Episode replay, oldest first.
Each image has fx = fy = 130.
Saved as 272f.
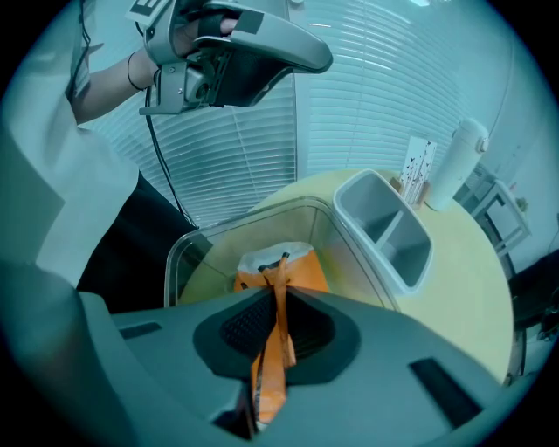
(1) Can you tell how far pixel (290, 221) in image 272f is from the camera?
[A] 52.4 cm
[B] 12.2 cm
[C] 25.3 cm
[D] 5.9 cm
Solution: B
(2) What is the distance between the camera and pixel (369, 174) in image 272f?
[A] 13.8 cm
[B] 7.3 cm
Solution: A
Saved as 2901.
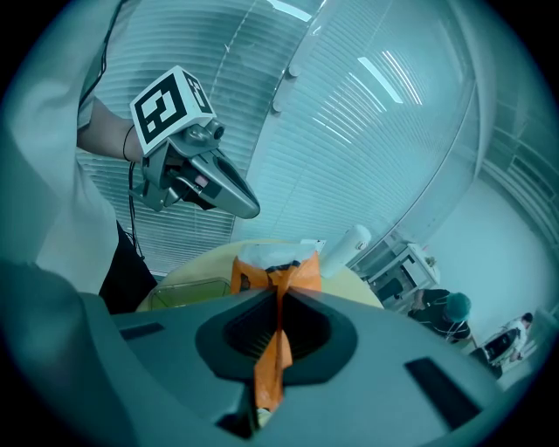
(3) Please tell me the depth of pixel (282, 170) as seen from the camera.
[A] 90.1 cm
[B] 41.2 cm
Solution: B
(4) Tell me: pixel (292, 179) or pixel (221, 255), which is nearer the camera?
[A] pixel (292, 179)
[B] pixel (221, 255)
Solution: B
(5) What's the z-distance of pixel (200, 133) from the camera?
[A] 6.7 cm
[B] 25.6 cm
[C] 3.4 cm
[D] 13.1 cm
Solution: D
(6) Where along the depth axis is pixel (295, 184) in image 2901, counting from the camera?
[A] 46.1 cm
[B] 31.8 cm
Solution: A
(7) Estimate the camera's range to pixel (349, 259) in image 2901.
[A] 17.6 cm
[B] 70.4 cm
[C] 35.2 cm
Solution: C
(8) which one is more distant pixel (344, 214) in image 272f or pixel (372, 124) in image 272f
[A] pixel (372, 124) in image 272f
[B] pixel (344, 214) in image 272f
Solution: A
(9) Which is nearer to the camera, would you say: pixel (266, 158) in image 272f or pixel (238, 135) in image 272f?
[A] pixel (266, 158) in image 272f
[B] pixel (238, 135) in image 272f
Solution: B
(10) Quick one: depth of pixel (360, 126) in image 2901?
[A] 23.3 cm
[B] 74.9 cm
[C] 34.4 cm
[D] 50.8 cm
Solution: C
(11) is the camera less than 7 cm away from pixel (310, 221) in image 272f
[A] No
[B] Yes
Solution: A
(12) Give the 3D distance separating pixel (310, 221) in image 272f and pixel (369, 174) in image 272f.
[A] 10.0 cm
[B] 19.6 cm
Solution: A
